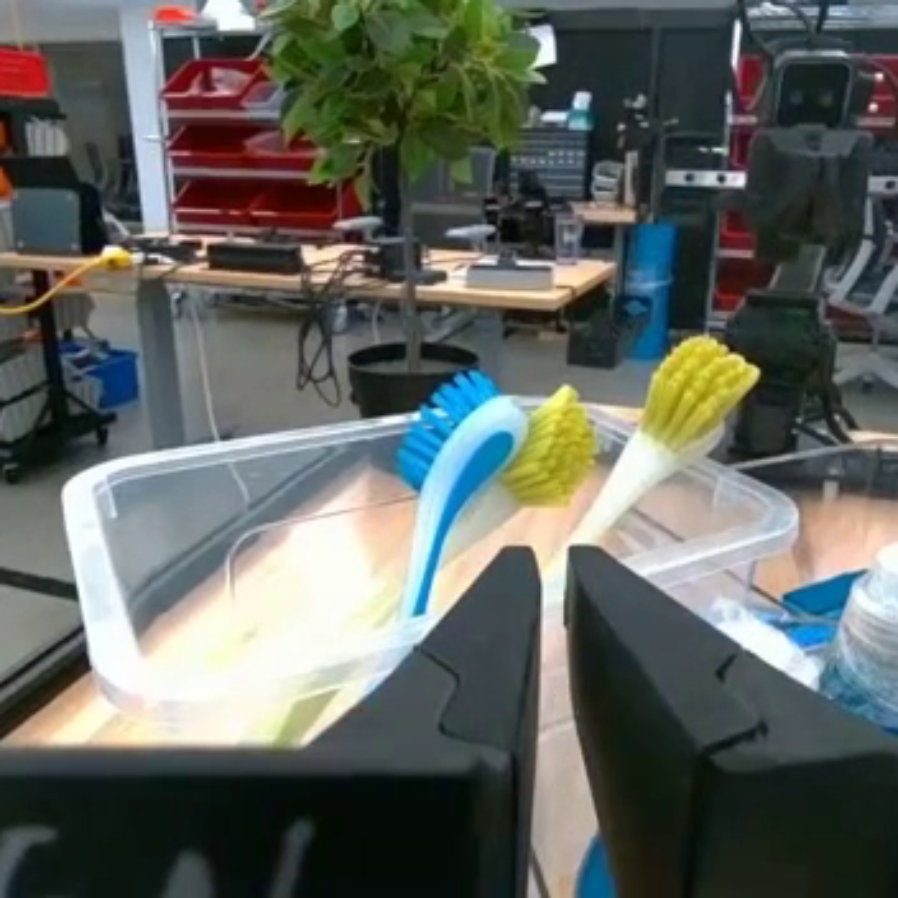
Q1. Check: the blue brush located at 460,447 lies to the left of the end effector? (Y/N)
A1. Y

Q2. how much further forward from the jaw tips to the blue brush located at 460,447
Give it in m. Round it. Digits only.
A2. 0.26

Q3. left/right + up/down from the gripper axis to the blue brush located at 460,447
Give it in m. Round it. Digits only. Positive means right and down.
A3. [-0.02, 0.07]

